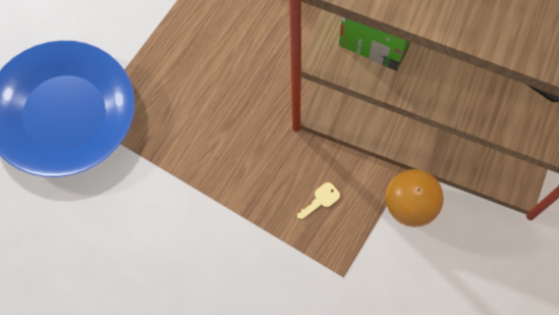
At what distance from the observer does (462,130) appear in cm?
68.4

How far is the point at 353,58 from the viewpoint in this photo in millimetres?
710

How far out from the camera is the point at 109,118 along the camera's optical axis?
85.0cm

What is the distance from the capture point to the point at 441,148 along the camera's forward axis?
0.823m

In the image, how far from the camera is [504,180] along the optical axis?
809mm

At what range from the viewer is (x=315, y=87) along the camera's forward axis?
0.850 metres

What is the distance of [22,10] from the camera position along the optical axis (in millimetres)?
905

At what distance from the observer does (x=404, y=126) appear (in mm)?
832

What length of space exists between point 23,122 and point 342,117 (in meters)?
0.351

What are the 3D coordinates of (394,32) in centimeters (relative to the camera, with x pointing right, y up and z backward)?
(8.8, 9.6, -57.4)

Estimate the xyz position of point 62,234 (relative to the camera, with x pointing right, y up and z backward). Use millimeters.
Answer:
(-230, -83, -816)

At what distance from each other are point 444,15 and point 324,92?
11.44 inches

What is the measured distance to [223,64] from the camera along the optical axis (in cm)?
87.7

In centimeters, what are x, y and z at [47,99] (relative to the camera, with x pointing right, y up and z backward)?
(-25.7, 6.4, -86.3)

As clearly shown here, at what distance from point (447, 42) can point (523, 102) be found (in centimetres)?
16.9
